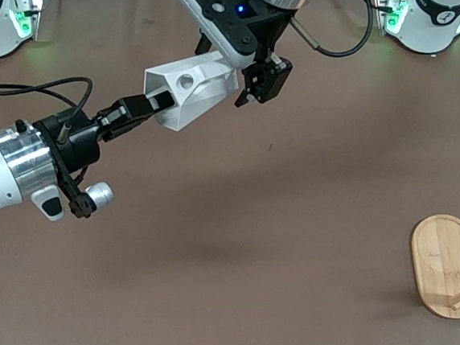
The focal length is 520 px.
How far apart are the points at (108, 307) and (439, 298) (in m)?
0.675
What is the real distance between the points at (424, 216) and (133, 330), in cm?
66.4
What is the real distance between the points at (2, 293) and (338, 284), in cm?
70.2
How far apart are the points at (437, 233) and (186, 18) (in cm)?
78.9
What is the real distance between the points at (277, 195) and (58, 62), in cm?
63.8
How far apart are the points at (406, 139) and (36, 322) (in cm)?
90.8
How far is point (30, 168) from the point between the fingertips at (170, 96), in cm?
22.2
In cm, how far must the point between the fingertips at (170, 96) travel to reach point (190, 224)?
46.3
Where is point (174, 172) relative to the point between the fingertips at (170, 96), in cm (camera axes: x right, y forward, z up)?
-2.2, 46.9, -6.6
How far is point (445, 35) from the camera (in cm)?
123.3
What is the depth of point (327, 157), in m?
1.191
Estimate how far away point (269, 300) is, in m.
1.076
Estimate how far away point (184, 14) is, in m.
1.327
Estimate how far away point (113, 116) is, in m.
0.636
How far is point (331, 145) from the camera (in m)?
1.200
